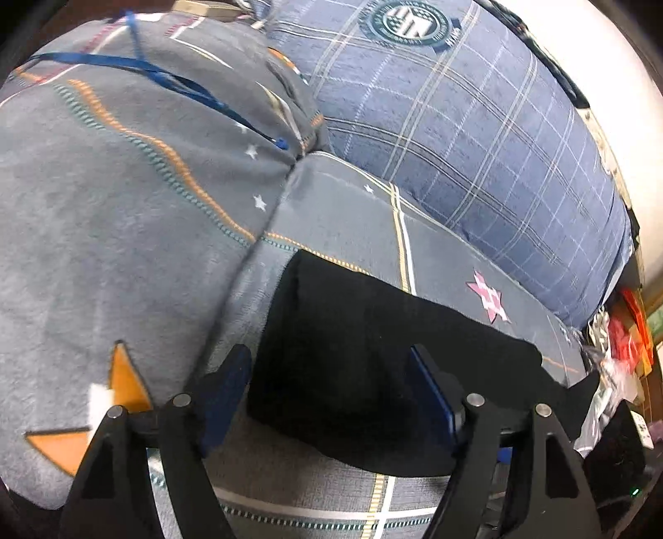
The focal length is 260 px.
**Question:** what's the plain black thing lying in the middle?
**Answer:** it's a folded piece of black fabric, maybe a garment.

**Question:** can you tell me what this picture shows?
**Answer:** two dark grippers are over a grey star-patterned cover with some black fabric on it, next to a plump plaid cushion and a thin cord.

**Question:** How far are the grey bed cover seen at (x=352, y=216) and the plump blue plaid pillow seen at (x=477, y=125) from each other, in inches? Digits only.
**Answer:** 11.4

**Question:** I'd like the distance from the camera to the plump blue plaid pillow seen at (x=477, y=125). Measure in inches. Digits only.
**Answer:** 12.5

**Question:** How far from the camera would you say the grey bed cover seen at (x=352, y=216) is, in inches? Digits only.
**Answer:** 11.5

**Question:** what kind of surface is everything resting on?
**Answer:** a grey patterned bed cover

